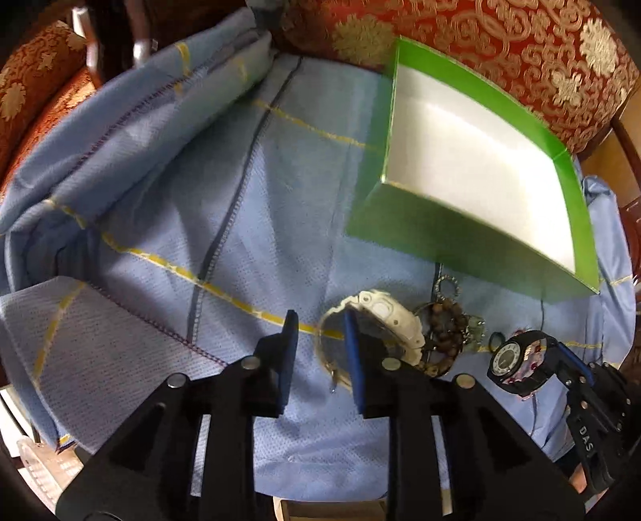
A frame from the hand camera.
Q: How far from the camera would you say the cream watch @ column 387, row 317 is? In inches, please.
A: 5.1 in
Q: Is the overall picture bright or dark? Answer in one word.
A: Bright
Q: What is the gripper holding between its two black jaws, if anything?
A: The gripper isn't holding anything between its jaws.
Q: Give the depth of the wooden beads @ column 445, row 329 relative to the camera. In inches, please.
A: 6.1 in
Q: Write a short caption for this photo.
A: Watches and an open green box on blue fabric
